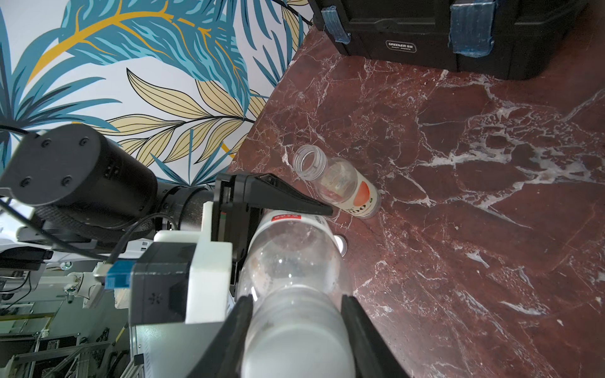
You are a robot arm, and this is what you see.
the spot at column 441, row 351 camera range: 28 centimeters
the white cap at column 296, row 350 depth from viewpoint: 7 centimeters
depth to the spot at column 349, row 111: 49 centimeters
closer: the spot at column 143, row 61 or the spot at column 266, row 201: the spot at column 266, row 201
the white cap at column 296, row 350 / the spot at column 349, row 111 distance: 49 centimeters
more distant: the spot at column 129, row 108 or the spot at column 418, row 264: the spot at column 129, row 108
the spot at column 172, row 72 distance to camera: 58 centimeters
